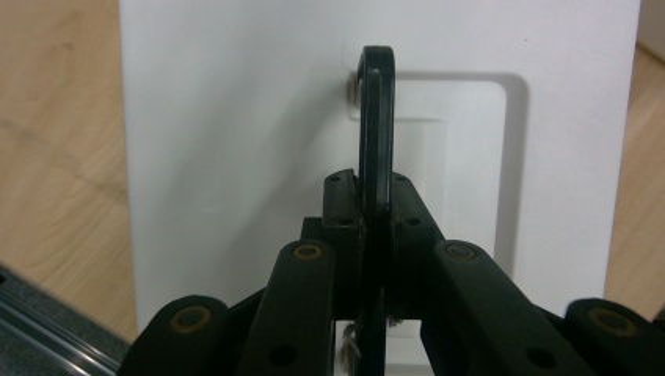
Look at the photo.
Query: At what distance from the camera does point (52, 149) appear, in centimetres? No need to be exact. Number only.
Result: 22
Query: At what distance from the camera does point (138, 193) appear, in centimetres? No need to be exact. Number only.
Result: 21
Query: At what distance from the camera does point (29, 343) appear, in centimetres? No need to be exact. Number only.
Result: 96
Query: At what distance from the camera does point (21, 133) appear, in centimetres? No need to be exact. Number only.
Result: 22
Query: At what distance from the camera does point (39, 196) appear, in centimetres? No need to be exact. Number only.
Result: 22
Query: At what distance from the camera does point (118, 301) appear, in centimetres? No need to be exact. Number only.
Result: 22
